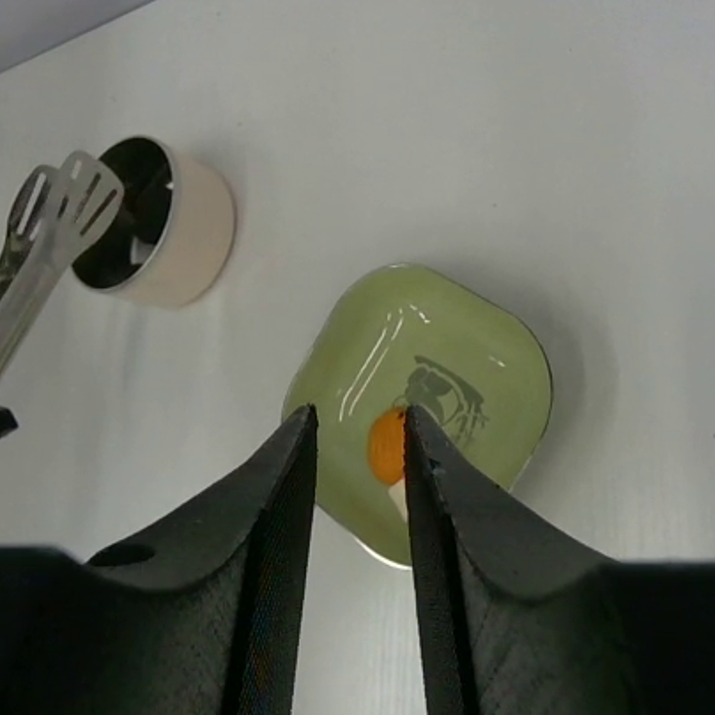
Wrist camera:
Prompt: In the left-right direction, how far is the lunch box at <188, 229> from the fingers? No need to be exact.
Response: left by 0.12 m

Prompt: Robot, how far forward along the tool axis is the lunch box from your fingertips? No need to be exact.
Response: ~0.27 m

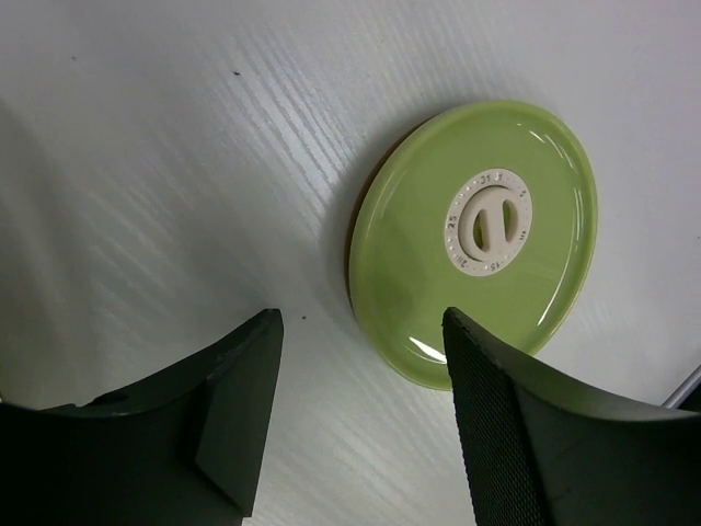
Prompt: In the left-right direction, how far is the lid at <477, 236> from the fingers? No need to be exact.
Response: right by 0.05 m

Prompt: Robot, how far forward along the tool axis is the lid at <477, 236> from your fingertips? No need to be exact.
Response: ~0.04 m

